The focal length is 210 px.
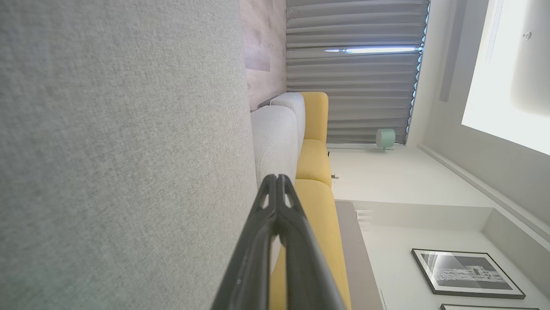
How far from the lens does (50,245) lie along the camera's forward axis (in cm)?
8.4

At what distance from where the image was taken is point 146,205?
13.1 cm

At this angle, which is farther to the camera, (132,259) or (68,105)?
(132,259)

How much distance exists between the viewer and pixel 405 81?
3.17 metres

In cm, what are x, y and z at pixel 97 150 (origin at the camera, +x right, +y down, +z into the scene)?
(-8.7, -0.7, 10.1)

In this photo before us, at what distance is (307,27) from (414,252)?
317.8cm

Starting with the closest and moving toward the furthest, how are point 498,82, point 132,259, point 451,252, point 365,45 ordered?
1. point 132,259
2. point 451,252
3. point 498,82
4. point 365,45

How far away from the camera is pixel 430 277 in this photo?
1.46 meters

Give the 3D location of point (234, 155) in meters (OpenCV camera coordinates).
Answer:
(-0.053, -0.012, 0.279)

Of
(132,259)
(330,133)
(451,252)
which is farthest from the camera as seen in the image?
(330,133)

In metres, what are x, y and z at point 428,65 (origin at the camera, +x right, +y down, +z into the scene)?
(2.260, -1.455, 3.001)

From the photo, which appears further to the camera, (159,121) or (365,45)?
(365,45)

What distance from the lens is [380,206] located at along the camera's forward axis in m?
1.97

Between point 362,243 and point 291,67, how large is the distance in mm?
2828

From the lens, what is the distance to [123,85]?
0.11 m

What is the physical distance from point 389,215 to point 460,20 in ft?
9.12

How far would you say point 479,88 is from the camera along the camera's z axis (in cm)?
232.2

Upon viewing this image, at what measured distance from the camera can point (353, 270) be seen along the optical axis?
126.0 centimetres

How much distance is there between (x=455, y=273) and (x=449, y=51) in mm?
2920

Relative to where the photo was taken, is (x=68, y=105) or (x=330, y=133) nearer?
(x=68, y=105)

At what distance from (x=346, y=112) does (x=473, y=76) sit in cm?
162.0

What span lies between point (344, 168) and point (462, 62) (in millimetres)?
2023

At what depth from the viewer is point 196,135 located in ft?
0.61
